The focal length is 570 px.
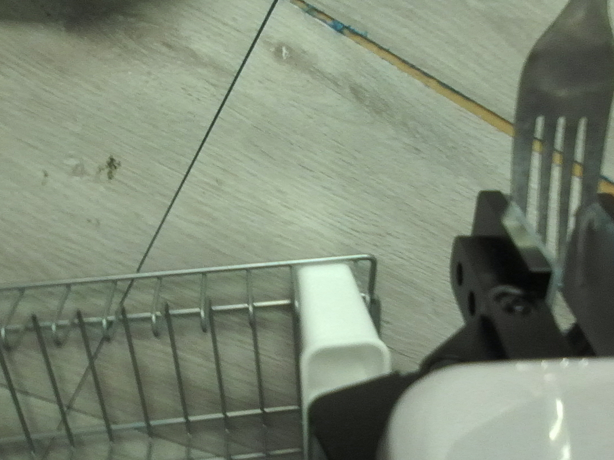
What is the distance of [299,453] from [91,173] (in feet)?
0.854

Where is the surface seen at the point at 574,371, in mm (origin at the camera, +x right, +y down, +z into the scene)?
(37, 20, 79)

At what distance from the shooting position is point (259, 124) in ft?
1.093

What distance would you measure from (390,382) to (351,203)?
0.258 metres

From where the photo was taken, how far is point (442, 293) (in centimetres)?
39.6

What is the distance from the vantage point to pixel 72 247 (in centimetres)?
35.1

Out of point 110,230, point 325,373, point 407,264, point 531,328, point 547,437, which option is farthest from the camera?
point 407,264

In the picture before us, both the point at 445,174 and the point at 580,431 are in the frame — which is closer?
the point at 580,431

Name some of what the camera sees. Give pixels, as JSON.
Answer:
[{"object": "metal fork", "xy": [570, 73]}]

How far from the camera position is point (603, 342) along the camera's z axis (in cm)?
13.6

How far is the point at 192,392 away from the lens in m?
0.404

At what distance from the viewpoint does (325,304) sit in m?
0.314

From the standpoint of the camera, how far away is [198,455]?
43.0cm

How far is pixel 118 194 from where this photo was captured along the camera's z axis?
341 millimetres

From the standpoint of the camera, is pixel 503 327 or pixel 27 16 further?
pixel 27 16

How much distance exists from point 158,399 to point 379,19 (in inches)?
11.35

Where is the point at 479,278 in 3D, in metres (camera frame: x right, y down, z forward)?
(0.039, 0.011, 0.129)

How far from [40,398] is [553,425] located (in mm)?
395
